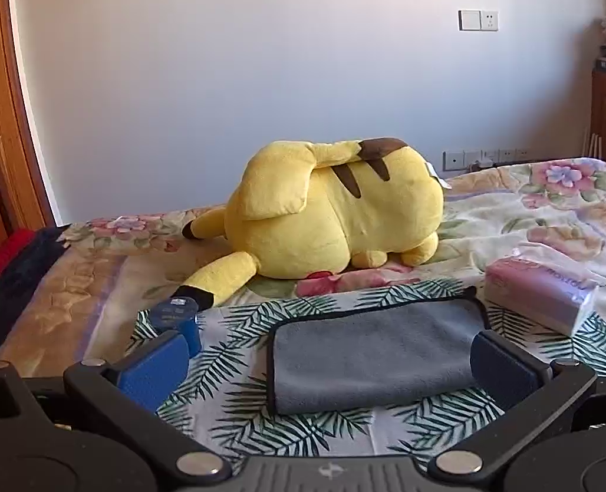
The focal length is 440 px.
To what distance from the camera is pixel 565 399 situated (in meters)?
0.073

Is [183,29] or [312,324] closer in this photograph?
[312,324]

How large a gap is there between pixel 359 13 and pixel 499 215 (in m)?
1.035

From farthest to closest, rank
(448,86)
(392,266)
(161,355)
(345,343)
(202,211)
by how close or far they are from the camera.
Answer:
(448,86) > (202,211) > (392,266) > (345,343) > (161,355)

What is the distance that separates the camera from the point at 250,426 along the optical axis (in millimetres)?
449

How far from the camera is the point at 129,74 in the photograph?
154.9 centimetres

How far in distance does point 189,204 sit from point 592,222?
1.510 m

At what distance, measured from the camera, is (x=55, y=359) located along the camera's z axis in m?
0.560

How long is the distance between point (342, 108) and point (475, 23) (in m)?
0.648

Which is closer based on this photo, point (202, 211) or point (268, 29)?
point (202, 211)

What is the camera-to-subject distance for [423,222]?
2.388 feet

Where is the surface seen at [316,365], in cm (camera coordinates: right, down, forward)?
(1.5, 14.2, 51.0)

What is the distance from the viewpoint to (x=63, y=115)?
63.13 inches

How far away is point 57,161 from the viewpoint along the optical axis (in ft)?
5.577

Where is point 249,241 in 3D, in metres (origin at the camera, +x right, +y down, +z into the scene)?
(-0.086, -0.007, 0.708)

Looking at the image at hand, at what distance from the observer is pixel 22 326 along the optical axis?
23.94 inches

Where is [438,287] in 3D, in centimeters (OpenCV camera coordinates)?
(20.6, 6.4, 64.8)

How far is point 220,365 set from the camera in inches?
21.48

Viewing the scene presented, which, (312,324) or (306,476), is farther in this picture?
(312,324)

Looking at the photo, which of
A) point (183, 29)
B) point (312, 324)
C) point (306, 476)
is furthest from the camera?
point (183, 29)

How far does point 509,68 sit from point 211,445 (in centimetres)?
174.8

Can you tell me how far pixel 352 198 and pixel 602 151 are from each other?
1547 millimetres

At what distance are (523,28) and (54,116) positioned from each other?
78.72 inches
